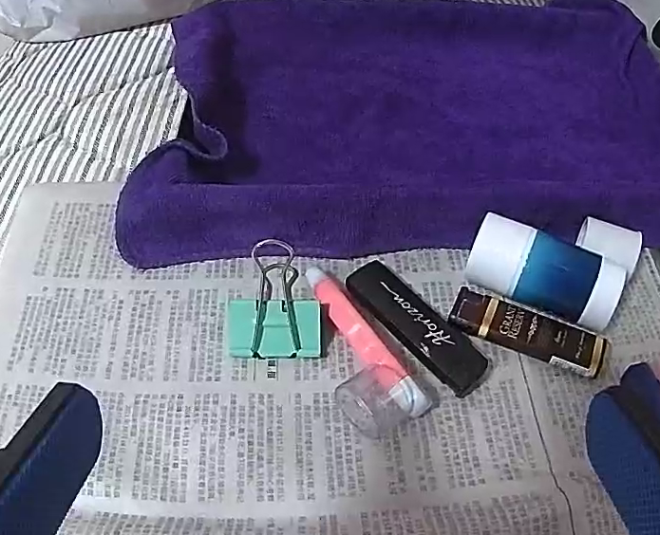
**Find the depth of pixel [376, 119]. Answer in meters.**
0.362 meters

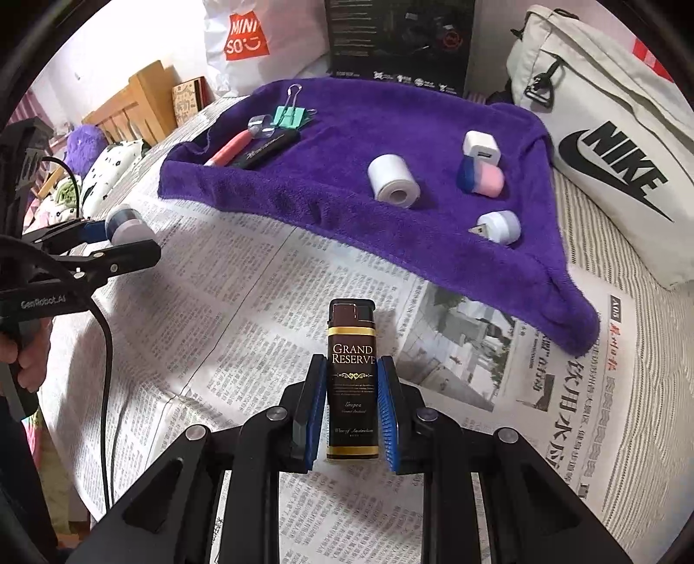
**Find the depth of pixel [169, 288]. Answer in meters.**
0.168 meters

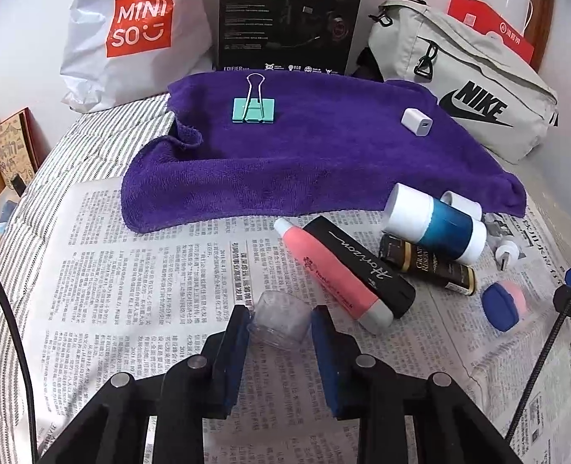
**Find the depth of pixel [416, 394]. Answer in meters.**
0.060 meters

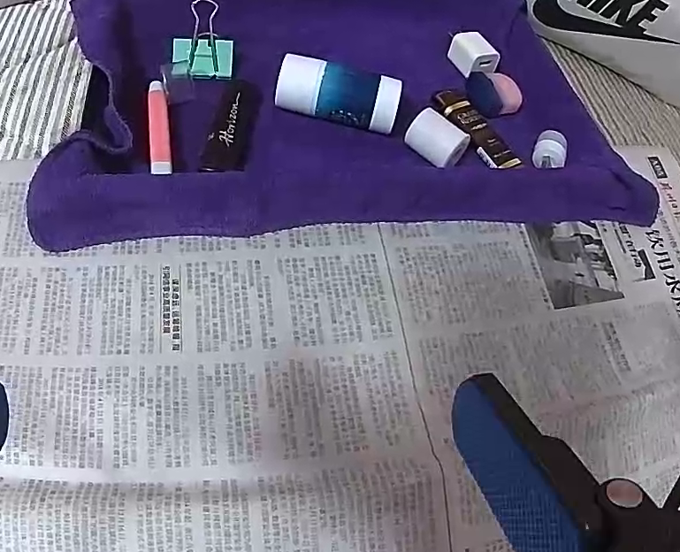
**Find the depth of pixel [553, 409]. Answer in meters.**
0.272 meters

